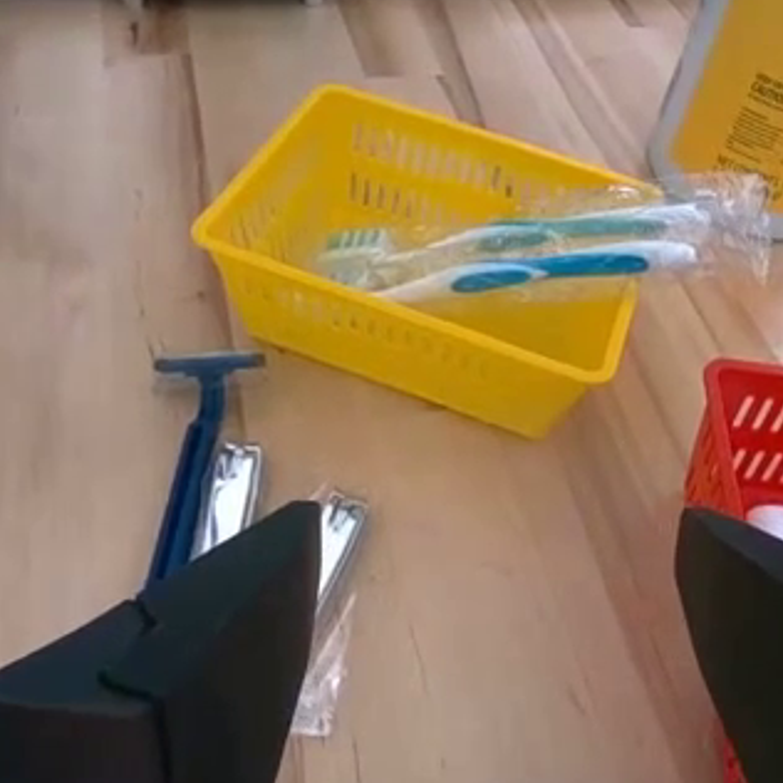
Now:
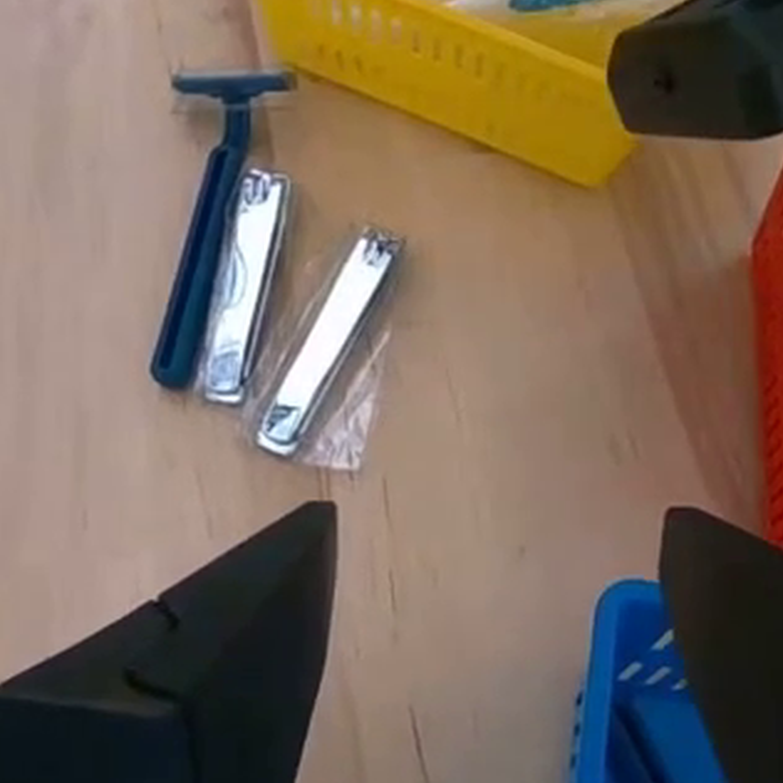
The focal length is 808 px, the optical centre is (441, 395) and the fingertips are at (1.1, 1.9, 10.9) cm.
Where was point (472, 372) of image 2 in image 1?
[433, 628]
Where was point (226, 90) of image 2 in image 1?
[202, 371]
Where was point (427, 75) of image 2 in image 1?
[383, 351]
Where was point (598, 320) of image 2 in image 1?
[549, 563]
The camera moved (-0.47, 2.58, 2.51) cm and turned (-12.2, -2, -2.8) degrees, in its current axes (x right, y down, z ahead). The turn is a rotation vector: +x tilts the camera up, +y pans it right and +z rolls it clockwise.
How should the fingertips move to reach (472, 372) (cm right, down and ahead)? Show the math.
Match in image 1: (433, 628)
Lens distortion: small
Without the rotation = (433, 628) rotated by (12.2, 2, 2.8) degrees = (454, 450)
Disparity in y = 450 - 372 = 78 px
Pixels from centre = 450 - 395 = 55 px
Depth = (focal length · move down - pixels from centre · move ahead) / disparity = (808 · 2.58 - 55 · 2.51) / 78 = (2084.64 - 138.05) / 78 = 1946.59 / 78 = 25.0 cm
Right of the camera = (x - centre x) · depth / focal length = (472 - 441) · 25.0 / 808 = 1.0 cm
Down from the camera = (y - centre y) · depth / focal length = (372 - 395) · 25.0 / 808 = -0.7 cm
From the fingertips = (right, down, depth) - fingertips = (1.0, -0.7, 25.0) - (1.1, 1.9, 10.9) = (-0.1, -2.6, 14.1) cm
Between the fingers? no
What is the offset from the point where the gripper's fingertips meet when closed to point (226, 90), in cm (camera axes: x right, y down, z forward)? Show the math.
Match in image 1: (202, 371)
Lens distortion: small
Without the rotation = (202, 371) rotated by (12.2, 2, 2.8) degrees = (231, 185)
Disparity in y = 185 - 90 = 95 px
Pixels from centre = 185 - 395 = -210 px
Depth = (focal length · move down - pixels from centre · move ahead) / disparity = (808 · 2.58 - (-210) · 2.51) / 95 = (2084.64 - (-527.1)) / 95 = 2611.74 / 95 = 27.5 cm
Right of the camera = (x - centre x) · depth / focal length = (226 - 441) · 27.5 / 808 = -7.3 cm
Down from the camera = (y - centre y) · depth / focal length = (90 - 395) · 27.5 / 808 = -10.4 cm
From the fingertips = (right, down, depth) - fingertips = (-7.3, -10.4, 27.5) - (1.1, 1.9, 10.9) = (-8.4, -12.3, 16.6) cm
Between the fingers? no
